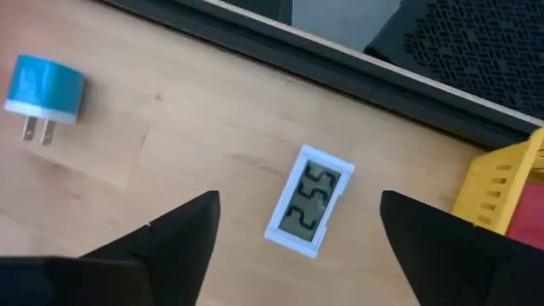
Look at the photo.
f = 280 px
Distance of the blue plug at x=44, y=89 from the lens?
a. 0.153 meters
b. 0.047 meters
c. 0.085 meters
a
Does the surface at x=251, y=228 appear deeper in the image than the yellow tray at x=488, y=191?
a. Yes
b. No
a
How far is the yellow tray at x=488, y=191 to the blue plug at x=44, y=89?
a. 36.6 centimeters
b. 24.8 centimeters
b
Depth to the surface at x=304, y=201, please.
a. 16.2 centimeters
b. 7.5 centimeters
a
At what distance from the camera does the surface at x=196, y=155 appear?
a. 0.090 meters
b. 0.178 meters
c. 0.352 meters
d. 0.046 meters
b
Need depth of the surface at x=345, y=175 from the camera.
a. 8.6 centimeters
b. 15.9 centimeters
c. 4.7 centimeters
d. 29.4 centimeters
b
